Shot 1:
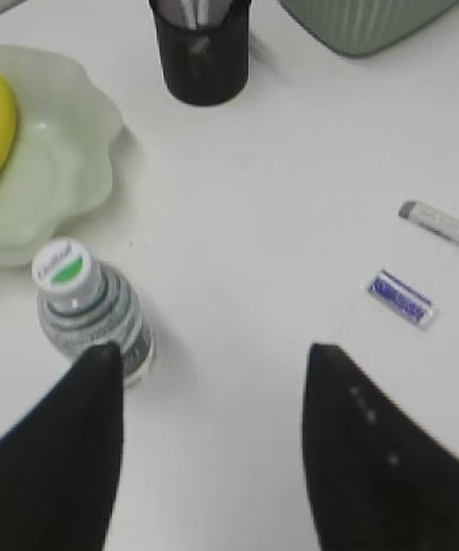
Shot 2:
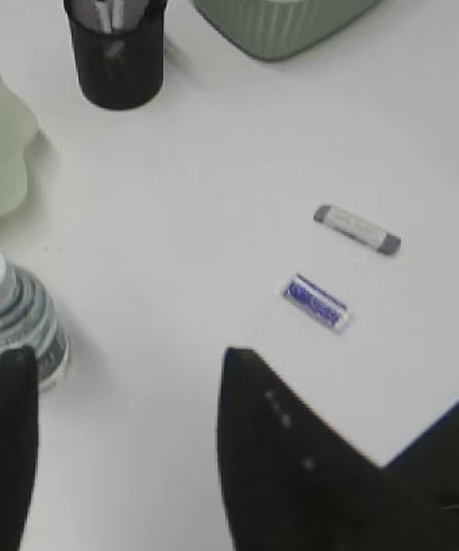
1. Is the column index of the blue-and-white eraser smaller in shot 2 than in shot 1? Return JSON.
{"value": "yes"}
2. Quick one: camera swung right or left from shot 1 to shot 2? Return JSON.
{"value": "right"}
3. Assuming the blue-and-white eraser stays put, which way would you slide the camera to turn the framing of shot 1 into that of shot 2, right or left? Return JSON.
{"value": "right"}
